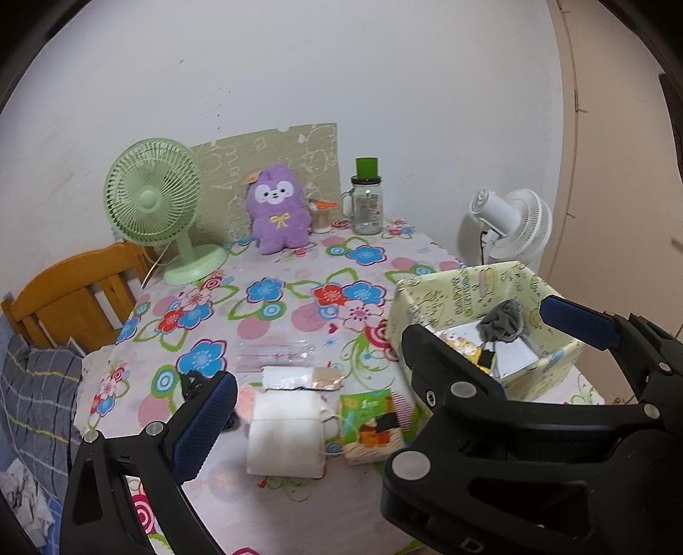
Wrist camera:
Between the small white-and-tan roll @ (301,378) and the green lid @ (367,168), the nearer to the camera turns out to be the small white-and-tan roll.
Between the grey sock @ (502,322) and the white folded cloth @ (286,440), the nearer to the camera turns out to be the white folded cloth.
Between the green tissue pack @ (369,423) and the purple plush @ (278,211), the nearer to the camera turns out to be the green tissue pack.
